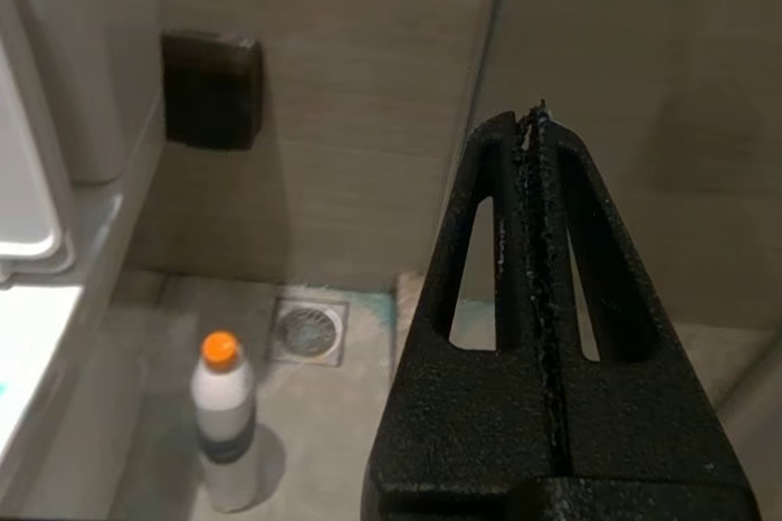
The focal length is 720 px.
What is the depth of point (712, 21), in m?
0.737
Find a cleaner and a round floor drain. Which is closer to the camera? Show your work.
Cleaner: pixel (222, 380), depth ≈ 66.5 cm
Round floor drain: pixel (307, 327), depth ≈ 102.7 cm
Compare the depths: 66.5 < 102.7
Answer: cleaner
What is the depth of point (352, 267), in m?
0.989
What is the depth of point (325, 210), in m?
0.901
